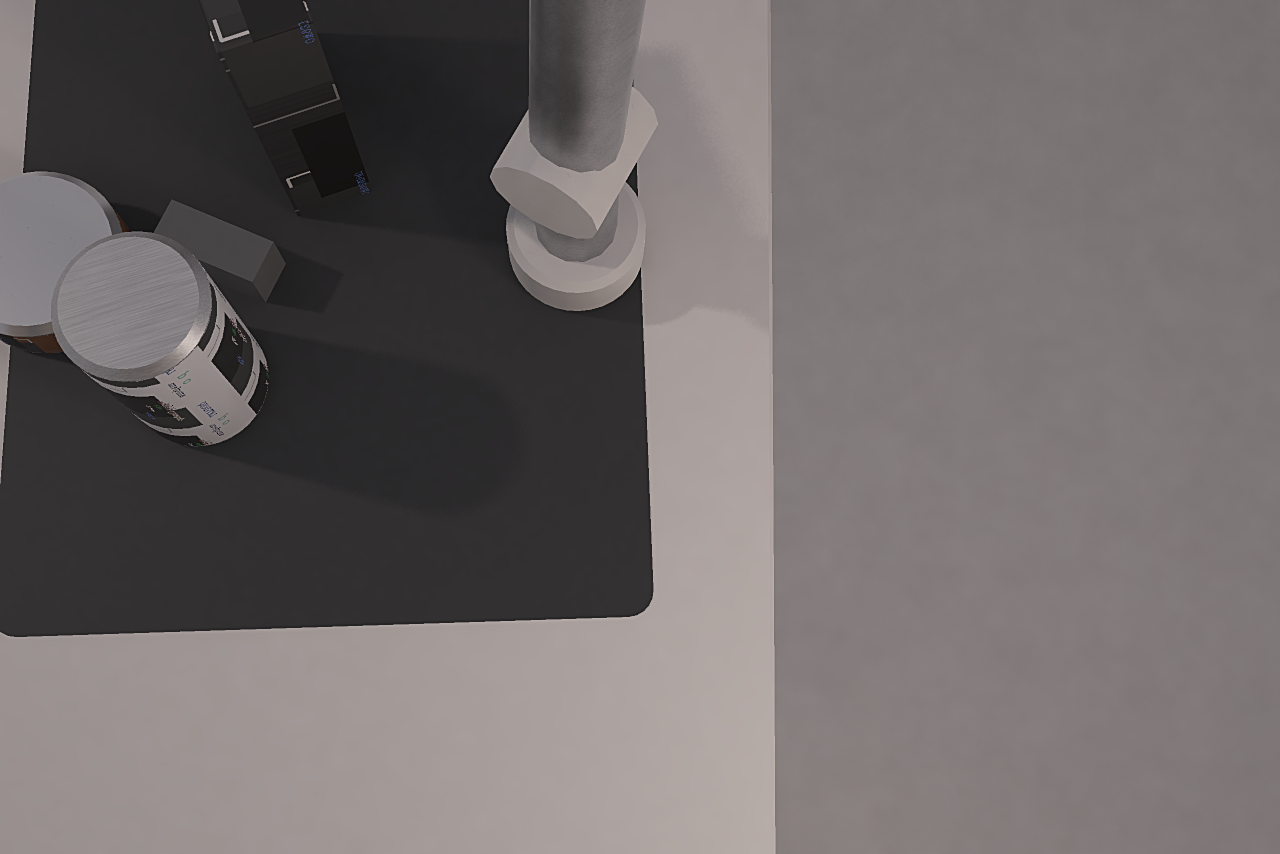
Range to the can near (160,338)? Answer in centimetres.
60.2
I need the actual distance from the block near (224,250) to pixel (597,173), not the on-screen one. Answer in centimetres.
21.0
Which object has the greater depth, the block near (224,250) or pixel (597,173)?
block near (224,250)
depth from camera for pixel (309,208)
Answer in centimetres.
74.2
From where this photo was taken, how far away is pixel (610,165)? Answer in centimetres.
61.5
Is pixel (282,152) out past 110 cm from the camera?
No
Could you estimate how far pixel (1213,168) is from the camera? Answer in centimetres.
152.4
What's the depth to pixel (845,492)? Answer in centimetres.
142.4
